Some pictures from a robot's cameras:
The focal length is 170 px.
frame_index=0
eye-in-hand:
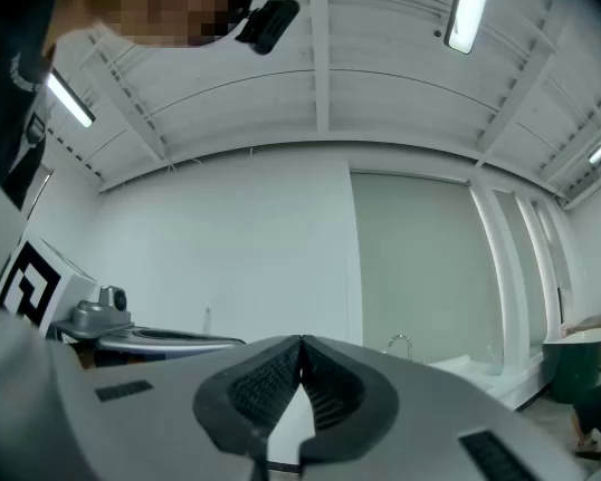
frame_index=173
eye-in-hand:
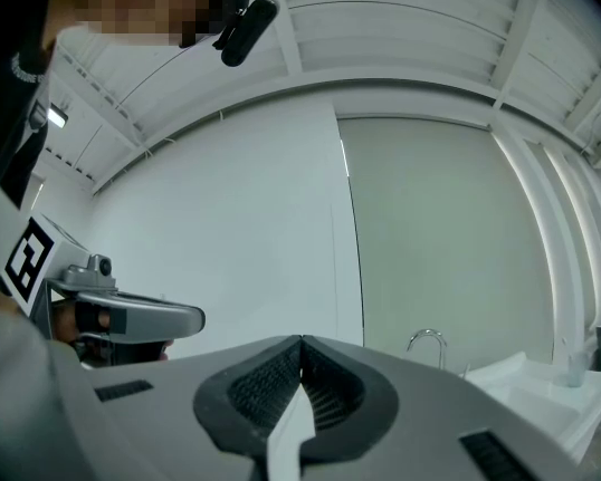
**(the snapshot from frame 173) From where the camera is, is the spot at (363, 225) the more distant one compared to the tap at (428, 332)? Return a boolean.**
true

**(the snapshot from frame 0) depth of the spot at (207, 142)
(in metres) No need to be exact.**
approx. 1.5 metres

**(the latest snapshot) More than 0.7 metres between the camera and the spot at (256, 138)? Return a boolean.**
true

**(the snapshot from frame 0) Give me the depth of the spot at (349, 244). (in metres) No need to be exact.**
approx. 1.1 metres

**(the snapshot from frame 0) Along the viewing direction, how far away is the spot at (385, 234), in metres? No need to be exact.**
approx. 1.3 metres

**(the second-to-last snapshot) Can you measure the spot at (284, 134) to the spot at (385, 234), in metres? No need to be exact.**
approx. 1.3 metres

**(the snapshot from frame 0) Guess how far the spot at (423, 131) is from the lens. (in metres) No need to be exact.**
approx. 1.4 metres

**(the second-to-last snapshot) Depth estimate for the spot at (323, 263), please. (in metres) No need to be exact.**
approx. 1.1 metres

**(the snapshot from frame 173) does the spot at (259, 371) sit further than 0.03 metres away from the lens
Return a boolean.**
true

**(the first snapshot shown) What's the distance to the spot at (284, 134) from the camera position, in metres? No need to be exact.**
approx. 1.4 metres

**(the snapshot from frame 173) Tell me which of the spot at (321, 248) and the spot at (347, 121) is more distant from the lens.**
the spot at (347, 121)

